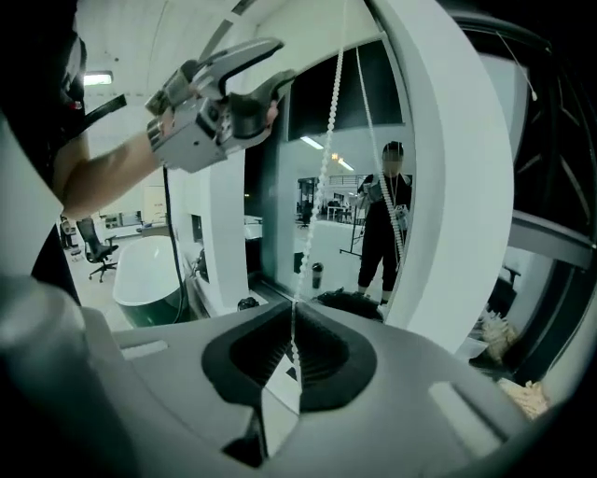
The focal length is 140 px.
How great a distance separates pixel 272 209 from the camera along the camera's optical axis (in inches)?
38.02

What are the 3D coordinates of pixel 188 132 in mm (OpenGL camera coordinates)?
(-116, 110, -107)

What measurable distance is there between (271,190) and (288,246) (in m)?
0.44

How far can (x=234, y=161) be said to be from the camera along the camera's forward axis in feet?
2.15

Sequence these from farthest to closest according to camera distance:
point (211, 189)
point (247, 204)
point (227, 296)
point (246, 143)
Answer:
point (247, 204), point (227, 296), point (211, 189), point (246, 143)

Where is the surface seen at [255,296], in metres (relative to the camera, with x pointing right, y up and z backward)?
(-0.289, -0.415, -0.883)

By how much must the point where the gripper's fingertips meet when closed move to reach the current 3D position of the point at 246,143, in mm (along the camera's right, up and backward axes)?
(-61, 174, -54)

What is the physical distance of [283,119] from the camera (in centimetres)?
81.3

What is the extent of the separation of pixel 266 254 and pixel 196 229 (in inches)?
62.37

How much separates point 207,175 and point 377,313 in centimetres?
113.7

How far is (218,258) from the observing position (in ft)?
2.23

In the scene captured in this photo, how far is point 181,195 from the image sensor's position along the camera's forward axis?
5.601 feet

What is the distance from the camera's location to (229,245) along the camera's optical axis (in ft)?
2.35

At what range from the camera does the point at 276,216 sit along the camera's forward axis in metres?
0.95

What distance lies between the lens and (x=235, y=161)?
0.66 m

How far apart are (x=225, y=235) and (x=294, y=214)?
0.54 metres

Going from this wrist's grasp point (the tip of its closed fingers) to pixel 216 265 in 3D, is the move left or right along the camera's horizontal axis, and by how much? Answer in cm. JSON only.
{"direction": "left", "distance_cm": 42.4}

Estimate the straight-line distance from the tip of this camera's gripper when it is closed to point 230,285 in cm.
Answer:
79.2

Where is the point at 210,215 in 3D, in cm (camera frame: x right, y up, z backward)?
(-42.8, 9.6, -62.1)

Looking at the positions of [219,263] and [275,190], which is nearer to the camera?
[219,263]

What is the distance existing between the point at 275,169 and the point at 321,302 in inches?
35.38

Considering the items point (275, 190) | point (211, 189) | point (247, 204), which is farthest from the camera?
point (247, 204)

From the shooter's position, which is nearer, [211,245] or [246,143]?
[246,143]

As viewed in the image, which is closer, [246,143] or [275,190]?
[246,143]

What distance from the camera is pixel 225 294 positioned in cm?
73.2

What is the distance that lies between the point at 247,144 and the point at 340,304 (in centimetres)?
84.0

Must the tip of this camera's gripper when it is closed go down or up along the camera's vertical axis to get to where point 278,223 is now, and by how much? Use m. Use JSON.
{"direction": "up", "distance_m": 0.131}
